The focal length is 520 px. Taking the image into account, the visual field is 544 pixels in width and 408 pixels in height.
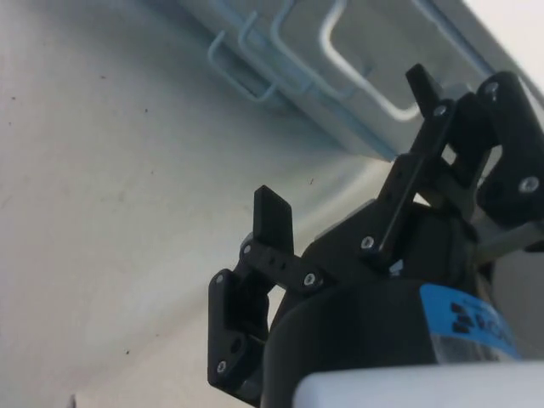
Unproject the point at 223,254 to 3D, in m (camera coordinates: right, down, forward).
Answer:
(-0.054, 0.045, 0.556)

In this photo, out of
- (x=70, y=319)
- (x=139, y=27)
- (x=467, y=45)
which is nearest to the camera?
(x=467, y=45)

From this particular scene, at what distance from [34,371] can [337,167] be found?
0.38m

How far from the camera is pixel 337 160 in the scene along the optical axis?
1.875ft

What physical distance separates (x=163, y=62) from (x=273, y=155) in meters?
0.14

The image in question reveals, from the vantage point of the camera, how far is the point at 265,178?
1.806ft

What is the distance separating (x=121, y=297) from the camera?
53.2 cm

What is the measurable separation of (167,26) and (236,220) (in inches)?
7.97

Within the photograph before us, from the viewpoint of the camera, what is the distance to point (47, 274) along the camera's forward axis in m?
0.50

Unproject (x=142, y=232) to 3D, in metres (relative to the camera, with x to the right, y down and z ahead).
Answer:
(-0.133, 0.019, 0.523)

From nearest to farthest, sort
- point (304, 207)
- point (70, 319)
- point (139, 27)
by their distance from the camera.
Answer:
point (139, 27) → point (70, 319) → point (304, 207)

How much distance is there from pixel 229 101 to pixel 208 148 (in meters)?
0.05

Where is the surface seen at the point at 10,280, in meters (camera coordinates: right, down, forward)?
(-0.250, 0.063, 0.495)

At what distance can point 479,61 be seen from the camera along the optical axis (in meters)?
0.23

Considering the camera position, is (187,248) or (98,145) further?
(187,248)

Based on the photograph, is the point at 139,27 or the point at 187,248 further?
the point at 187,248

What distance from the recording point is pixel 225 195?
0.54 m

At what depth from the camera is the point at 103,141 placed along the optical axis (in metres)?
0.49

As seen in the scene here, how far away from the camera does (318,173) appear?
0.57 metres

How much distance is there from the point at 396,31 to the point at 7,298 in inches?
17.09

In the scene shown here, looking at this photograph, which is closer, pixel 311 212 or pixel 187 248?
pixel 187 248

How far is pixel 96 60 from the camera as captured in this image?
47.5 cm

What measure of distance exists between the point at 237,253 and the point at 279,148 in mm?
122
